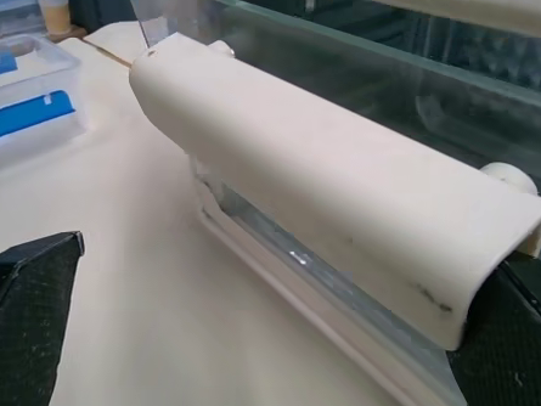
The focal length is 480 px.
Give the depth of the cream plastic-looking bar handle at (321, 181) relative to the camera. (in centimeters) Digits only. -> 9.1
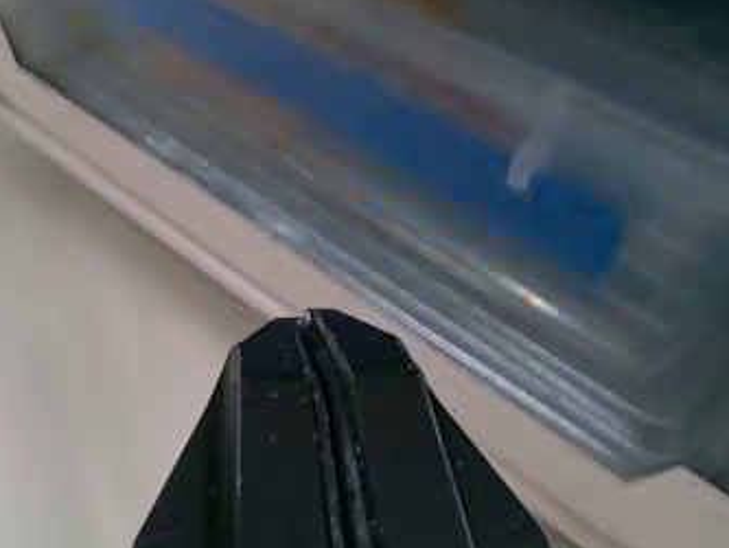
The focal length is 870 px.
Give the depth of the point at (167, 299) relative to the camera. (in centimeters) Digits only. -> 24.8
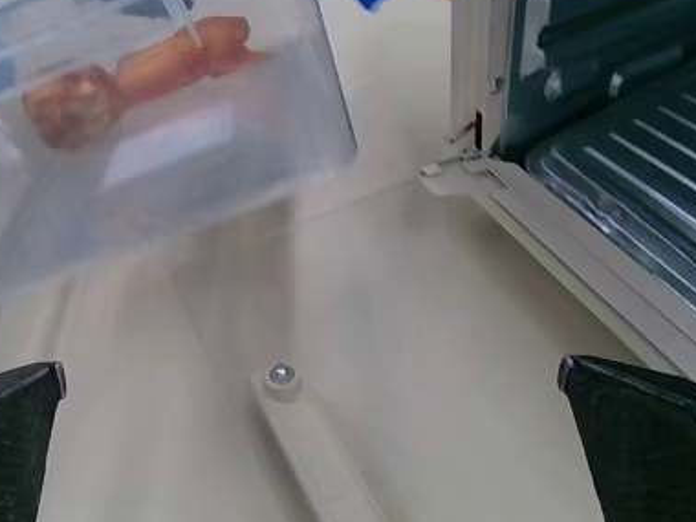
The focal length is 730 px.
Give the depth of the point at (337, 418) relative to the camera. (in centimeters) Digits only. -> 27.3
